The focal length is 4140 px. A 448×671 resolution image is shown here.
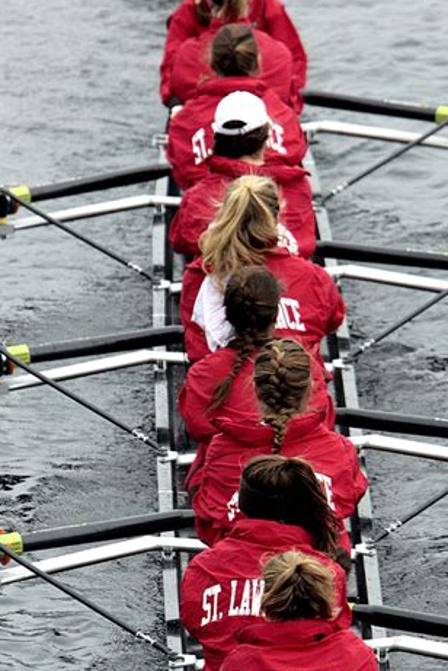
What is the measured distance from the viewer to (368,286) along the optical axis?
2618 cm

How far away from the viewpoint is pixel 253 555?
14.4 meters

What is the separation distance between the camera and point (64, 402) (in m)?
23.7

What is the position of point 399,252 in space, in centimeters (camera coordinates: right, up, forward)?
(89, 42, 2111)

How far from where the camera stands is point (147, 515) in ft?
56.9

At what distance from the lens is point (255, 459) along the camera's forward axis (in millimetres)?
14309

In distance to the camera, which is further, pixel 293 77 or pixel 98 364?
pixel 293 77

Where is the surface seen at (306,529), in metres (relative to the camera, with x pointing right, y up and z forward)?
(0.28, -0.67, 14.32)

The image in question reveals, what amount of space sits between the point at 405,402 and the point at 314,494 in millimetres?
9236

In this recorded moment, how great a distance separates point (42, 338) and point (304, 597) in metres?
11.6

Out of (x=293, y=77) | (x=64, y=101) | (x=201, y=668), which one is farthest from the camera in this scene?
(x=64, y=101)

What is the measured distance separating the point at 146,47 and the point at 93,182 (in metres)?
11.1

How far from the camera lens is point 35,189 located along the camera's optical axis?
2258 cm

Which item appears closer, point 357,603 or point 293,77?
point 357,603

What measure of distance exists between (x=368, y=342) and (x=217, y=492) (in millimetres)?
5589

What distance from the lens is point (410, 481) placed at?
72.3ft

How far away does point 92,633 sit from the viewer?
64.0 ft

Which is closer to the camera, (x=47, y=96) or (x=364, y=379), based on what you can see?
(x=364, y=379)

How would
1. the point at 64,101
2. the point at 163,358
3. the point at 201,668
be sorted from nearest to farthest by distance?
the point at 201,668 → the point at 163,358 → the point at 64,101

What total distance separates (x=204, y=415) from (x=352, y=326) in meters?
8.67

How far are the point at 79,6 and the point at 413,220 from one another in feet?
24.4

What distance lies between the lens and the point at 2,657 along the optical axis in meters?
19.1

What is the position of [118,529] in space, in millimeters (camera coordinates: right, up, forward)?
(-434, -796, 17030)
